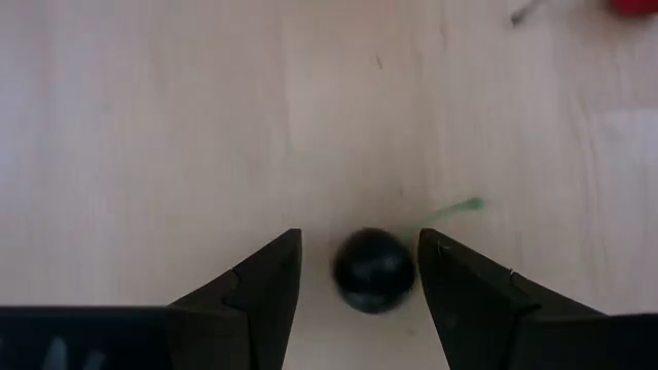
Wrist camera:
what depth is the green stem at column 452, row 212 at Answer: 12 cm
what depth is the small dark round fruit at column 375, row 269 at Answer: 10 cm
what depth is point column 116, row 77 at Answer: 13 cm
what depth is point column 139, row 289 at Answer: 12 cm
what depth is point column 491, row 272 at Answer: 7 cm
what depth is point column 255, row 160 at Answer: 12 cm
